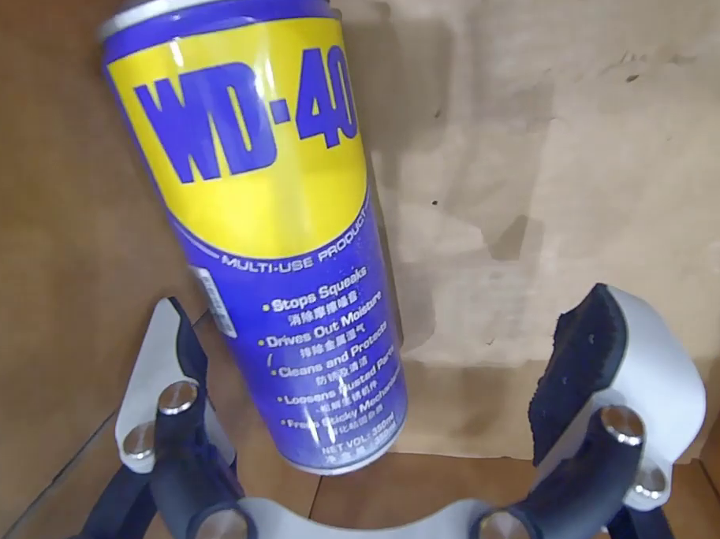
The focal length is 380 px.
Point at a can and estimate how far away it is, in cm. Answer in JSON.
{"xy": [259, 194], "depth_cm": 9.3}
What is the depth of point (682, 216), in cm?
13.6
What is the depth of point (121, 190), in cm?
10.4
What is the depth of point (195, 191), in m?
0.093
